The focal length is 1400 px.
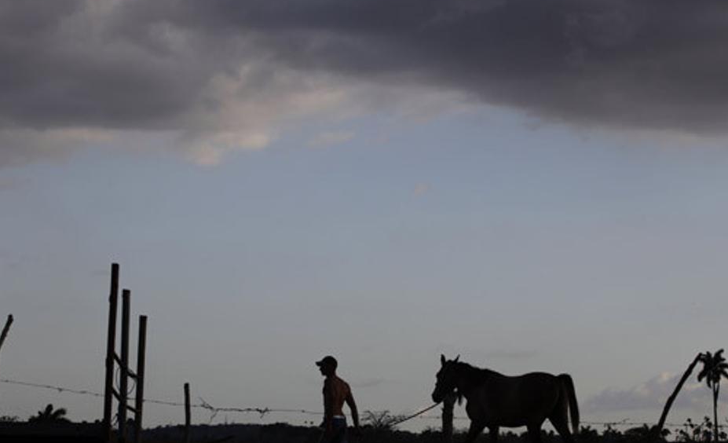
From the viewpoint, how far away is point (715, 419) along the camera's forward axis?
1980cm

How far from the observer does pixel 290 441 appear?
121 ft

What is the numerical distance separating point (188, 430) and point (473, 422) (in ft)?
15.8

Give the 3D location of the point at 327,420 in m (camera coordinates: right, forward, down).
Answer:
(-0.51, 19.28, 2.75)

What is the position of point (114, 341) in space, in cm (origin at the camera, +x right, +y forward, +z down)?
(-238, 1332, 114)

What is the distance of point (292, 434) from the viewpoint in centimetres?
4417

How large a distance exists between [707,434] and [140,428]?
8.22 m

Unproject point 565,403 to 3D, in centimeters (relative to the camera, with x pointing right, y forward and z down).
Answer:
(344, 2395, 311)

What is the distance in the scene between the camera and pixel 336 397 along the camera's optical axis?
1924 centimetres

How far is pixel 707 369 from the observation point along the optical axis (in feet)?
85.2

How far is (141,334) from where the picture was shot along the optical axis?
48.7 ft

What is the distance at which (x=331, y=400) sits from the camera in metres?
19.2

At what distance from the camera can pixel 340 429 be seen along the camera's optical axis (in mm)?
19343

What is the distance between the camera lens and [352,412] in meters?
19.4
